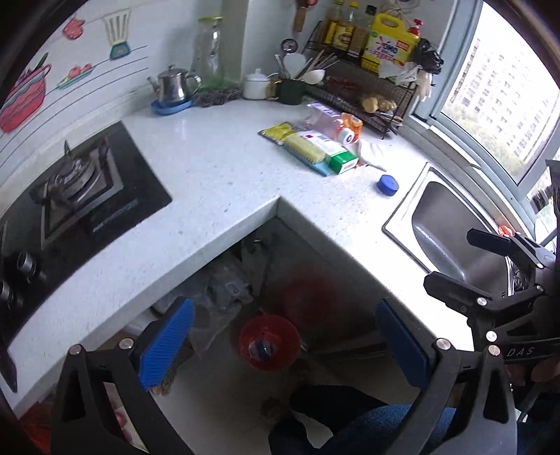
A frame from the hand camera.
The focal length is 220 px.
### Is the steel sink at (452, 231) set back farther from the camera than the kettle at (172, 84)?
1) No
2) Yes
2

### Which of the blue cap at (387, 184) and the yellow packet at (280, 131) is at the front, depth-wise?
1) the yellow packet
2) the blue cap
2

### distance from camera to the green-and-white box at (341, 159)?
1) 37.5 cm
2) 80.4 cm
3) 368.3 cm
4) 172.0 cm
1

